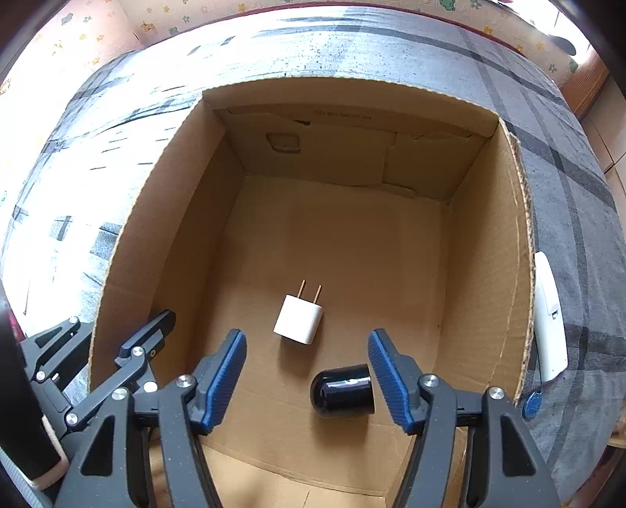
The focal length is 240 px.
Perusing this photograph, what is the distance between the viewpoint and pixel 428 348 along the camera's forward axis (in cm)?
16.9

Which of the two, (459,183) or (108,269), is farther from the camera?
(459,183)

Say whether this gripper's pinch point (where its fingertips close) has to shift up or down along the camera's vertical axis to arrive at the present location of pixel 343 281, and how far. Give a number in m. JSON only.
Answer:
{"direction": "up", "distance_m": 0.028}

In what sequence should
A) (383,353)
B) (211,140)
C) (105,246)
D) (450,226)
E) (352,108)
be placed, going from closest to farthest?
1. (383,353)
2. (352,108)
3. (211,140)
4. (450,226)
5. (105,246)

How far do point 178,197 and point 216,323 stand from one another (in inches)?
4.40

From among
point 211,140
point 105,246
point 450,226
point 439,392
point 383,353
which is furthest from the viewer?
point 105,246

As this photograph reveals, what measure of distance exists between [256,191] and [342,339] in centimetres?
16.1

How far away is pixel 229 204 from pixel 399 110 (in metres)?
0.17

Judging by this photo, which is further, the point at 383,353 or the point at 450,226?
the point at 450,226

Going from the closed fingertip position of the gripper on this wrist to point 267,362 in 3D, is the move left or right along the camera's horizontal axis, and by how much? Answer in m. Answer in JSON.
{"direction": "left", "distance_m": 0.035}

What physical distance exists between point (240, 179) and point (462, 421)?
254 millimetres

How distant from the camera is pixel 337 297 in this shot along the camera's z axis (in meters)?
0.19

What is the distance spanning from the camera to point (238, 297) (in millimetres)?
202

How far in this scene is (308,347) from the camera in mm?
184

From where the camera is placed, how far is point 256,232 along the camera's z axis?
0.21 meters

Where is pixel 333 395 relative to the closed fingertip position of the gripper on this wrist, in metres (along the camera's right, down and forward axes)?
(0.014, 0.042, 0.008)

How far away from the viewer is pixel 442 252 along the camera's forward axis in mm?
186

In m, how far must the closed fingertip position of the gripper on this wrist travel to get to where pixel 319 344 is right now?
0.06

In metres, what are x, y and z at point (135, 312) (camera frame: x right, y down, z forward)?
(-0.112, 0.027, 0.124)

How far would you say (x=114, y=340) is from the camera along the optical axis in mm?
108

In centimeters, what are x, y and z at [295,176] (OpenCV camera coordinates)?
(-1.3, -9.2, 22.1)

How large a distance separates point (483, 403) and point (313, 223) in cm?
18.4

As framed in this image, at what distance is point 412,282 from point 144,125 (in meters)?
0.52

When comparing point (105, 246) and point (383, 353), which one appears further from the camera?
point (105, 246)

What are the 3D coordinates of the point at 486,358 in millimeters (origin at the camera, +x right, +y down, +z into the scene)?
(93, 46, 95)

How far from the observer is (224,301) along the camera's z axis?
0.20 meters

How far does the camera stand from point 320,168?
202 millimetres
